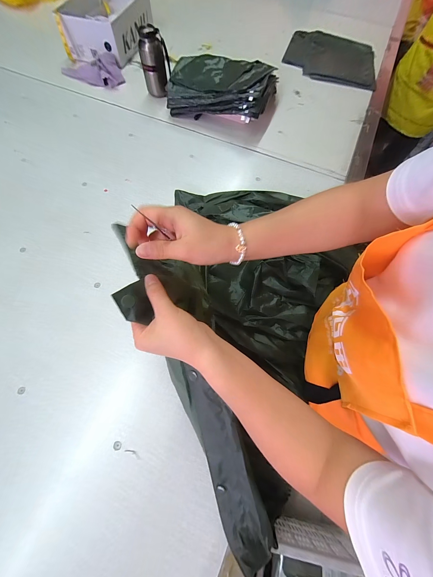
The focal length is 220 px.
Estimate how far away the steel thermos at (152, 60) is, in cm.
73.0
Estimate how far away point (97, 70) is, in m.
0.81
